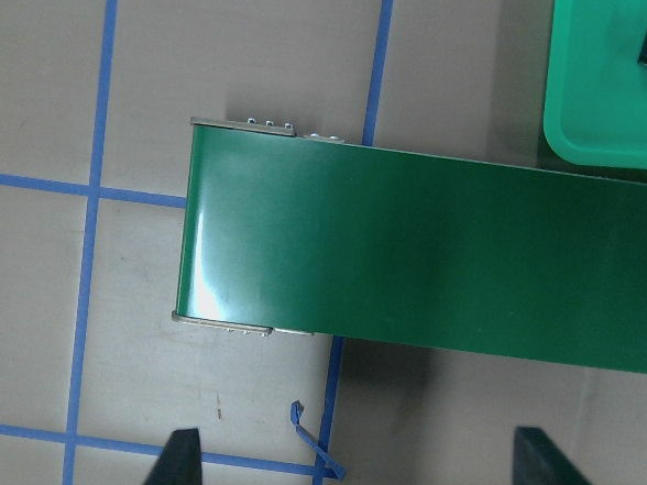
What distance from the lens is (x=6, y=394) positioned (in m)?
0.479

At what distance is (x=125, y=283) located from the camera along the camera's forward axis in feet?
1.543

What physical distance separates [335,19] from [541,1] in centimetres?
18.2

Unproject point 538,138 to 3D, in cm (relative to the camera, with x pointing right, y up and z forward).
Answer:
(19.3, 9.4, 45.9)

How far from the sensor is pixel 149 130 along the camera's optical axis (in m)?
0.458

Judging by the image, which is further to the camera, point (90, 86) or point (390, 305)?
point (90, 86)

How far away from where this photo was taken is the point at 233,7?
1.473ft

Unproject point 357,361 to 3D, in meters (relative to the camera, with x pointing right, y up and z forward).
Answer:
(0.031, -0.112, 0.476)

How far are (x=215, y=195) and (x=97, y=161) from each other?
14.4 centimetres

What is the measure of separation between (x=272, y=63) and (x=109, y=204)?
0.195 metres

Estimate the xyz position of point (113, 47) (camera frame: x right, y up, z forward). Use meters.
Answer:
(-0.186, 0.173, 0.452)

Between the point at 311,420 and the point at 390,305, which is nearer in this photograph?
the point at 390,305

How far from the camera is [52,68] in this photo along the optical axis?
0.453 m

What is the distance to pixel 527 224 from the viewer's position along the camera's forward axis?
15.48 inches

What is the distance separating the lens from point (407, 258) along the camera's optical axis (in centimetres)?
39.5

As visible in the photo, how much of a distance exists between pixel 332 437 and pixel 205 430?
12.2 centimetres

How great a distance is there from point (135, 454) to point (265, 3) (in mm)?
435

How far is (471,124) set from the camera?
457mm

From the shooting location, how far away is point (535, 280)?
1.301 feet

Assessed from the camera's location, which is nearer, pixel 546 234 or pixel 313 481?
pixel 546 234

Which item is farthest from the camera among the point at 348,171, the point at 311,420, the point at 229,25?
the point at 311,420

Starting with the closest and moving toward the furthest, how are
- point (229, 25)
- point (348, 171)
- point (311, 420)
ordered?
1. point (348, 171)
2. point (229, 25)
3. point (311, 420)
